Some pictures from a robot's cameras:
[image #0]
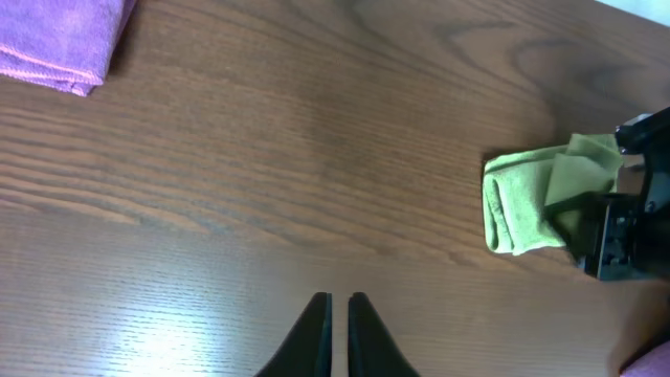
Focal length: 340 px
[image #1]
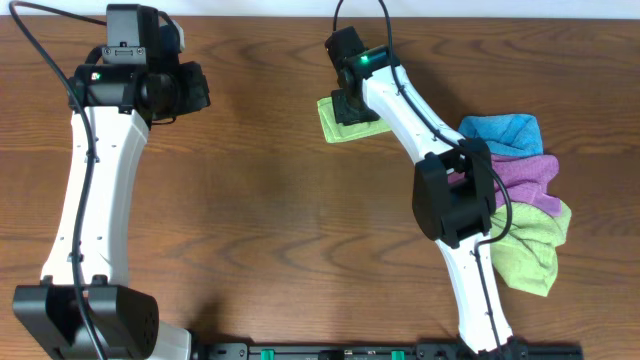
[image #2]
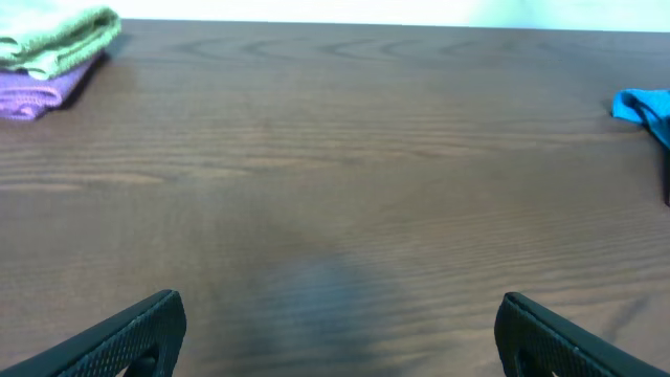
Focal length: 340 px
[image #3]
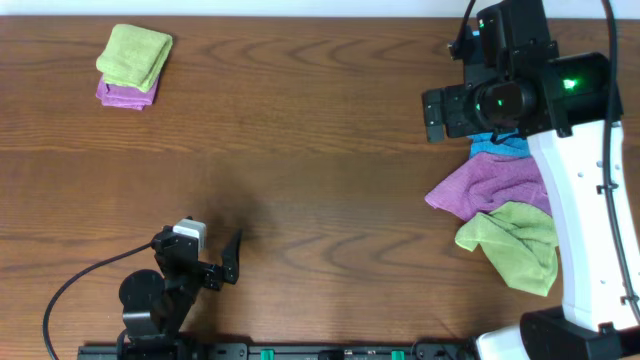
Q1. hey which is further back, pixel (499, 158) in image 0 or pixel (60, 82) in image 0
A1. pixel (499, 158) in image 0

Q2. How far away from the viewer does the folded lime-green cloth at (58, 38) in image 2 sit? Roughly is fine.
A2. ~0.34m

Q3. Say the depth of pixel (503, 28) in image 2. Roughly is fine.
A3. ~0.67m

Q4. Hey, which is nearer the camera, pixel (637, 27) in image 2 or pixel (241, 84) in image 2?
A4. pixel (241, 84) in image 2

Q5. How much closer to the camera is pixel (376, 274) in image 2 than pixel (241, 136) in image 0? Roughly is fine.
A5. 0.07m

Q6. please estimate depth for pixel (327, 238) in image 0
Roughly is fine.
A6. ~0.34m

